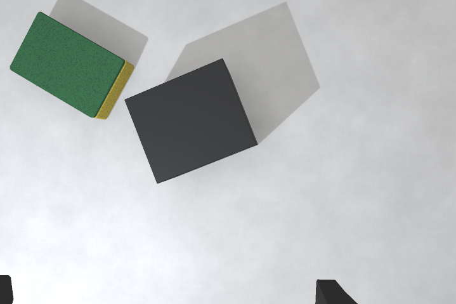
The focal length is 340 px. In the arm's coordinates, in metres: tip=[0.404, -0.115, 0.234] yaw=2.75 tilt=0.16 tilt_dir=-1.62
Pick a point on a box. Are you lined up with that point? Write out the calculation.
Box: at (191, 121)
Spot straight below the gripper: (231, 191)
Error right in the picture ≈ -0.031 m
Error up in the picture ≈ 0.074 m
Picture right, in the arm's axes = (cos(yaw), sin(yaw)) = (cos(2.75), sin(2.75)) = (-0.924, 0.382)
Picture up, in the arm's axes = (-sin(yaw), cos(yaw)) = (-0.382, -0.924)
Move = error right * picture right + error up * picture up = -0.031 * (-0.924, 0.382) + 0.074 * (-0.382, -0.924) = (0.000, -0.080) m
New position = tip + move = (0.404, -0.115) + (0.000, -0.080) = (0.404, -0.195) m
Length of the move = sqrt(0.000^2 + (-0.080)^2) = 0.080 m
Lined up (within 0.02 m)? 0.080 >= 0.02, so no
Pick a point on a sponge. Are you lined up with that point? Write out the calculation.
Sponge: at (71, 67)
Spot straight below the gripper: (231, 191)
Error right in the picture ≈ -0.170 m
Error up in the picture ≈ 0.135 m
Picture right, in the arm's axes = (cos(yaw), sin(yaw)) = (cos(2.75), sin(2.75)) = (-0.924, 0.382)
Picture up, in the arm's axes = (-sin(yaw), cos(yaw)) = (-0.382, -0.924)
Move = error right * picture right + error up * picture up = -0.170 * (-0.924, 0.382) + 0.135 * (-0.382, -0.924) = (0.106, -0.190) m
New position = tip + move = (0.404, -0.115) + (0.106, -0.190) = (0.510, -0.305) m
Length of the move = sqrt(0.106^2 + (-0.190)^2) = 0.218 m
Lined up (within 0.02 m)? 0.218 >= 0.02, so no
